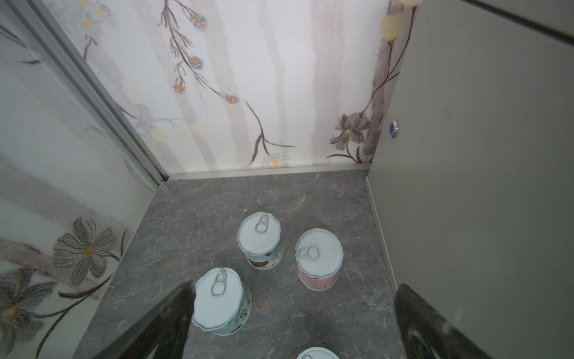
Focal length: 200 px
**How far does the teal can at 220,298 sit from the spot at pixel 116,221?
A. 1.162 m
B. 0.322 m
C. 0.612 m**
B

**Which of these two is further from the camera: the teal can at 220,298, the spot at pixel 493,284?
A. the teal can at 220,298
B. the spot at pixel 493,284**
A

**The spot at pixel 395,344 is how far from the camera?
A. 0.162 m
B. 0.091 m
C. 0.286 m**
C

**Calculate the distance from the spot at pixel 493,284 to the spot at pixel 218,198.
A. 0.740 m
B. 0.454 m
C. 1.204 m
D. 0.279 m**
B

**Estimate how far from the lens the spot at pixel 55,271 is.
A. 0.323 m
B. 0.619 m**
A

**What is the true 3D distance from the spot at pixel 395,344 to the spot at pixel 55,271?
A. 0.536 m
B. 0.324 m**
A

**Estimate the distance between the camera and the spot at pixel 218,198.
A. 1.614 m
B. 1.067 m
C. 0.467 m
D. 0.706 m**
C

**Let me know whether the spot at pixel 116,221 is farther from the camera than 0.2 m.
A. Yes
B. No**
A

